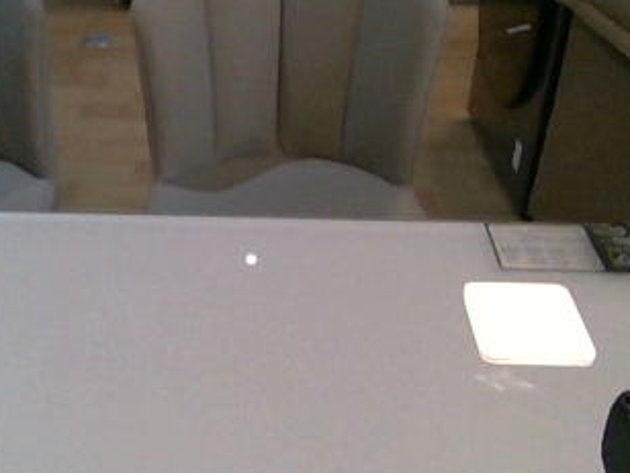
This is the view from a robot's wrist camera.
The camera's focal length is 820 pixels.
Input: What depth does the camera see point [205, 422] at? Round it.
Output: 57 cm.
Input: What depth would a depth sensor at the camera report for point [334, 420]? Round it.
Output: 59 cm.
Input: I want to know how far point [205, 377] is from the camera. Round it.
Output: 61 cm.
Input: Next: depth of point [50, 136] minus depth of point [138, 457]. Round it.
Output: 67 cm.
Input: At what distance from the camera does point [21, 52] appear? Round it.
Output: 111 cm.
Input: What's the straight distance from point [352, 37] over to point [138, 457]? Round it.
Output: 83 cm.
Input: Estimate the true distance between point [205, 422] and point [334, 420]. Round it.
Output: 9 cm.
